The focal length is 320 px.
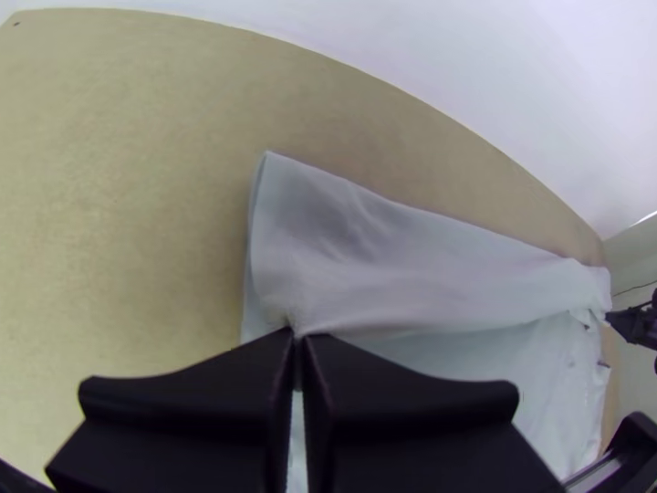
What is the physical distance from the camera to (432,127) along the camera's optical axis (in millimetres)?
296

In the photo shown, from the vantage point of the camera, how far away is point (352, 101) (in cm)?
24.6

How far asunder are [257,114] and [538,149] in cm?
42.1

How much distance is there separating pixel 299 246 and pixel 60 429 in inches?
6.31

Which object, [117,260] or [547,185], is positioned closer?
[117,260]

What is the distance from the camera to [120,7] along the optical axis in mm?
168

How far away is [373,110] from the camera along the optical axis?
0.837 ft

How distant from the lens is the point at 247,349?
0.077m

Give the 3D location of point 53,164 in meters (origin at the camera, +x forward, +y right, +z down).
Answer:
(0.118, -0.147, -0.046)

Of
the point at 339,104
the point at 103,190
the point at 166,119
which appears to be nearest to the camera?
the point at 103,190

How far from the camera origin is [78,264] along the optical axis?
114 millimetres

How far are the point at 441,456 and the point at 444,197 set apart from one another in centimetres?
25.0

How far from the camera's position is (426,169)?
0.261m

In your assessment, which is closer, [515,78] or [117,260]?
[117,260]

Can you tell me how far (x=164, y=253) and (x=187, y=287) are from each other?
20 mm

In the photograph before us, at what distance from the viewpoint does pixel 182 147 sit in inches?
6.27

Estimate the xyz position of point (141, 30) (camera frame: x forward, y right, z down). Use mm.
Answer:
(171, -140, -172)
